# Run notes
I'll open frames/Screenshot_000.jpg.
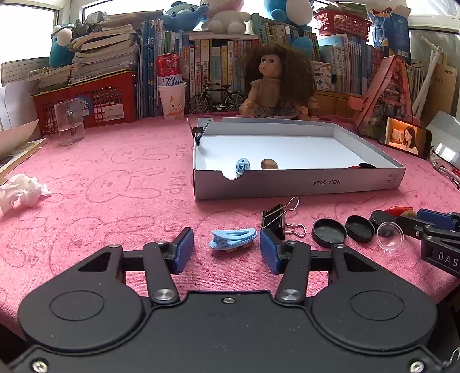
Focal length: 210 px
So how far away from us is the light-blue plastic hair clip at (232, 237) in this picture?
15.6 cm
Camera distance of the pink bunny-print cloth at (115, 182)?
24.7 cm
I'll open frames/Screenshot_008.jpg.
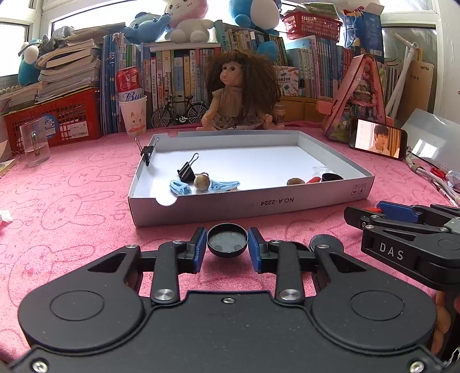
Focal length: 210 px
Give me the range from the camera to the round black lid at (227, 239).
16.7 cm
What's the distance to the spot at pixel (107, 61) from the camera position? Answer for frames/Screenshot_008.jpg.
45.0 cm
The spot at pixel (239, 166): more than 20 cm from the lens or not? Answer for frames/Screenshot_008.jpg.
yes
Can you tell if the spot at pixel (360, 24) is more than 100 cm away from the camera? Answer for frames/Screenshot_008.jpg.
no
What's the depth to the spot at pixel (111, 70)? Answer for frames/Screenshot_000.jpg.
46.1 cm
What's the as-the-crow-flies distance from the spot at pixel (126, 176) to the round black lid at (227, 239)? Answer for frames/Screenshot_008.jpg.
21.4 cm
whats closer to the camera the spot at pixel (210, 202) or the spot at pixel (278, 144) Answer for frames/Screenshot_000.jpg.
the spot at pixel (210, 202)
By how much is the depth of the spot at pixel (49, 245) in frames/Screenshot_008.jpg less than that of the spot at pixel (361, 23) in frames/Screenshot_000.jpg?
35.4 cm
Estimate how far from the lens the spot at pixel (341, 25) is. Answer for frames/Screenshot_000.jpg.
52.5 cm
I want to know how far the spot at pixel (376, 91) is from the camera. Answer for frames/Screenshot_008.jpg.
40.9 cm
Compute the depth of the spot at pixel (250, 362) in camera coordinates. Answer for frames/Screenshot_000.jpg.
3.5 cm
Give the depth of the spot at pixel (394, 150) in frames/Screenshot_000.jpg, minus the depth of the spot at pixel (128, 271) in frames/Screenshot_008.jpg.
34.5 cm
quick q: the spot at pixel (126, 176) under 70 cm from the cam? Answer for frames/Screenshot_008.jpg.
yes
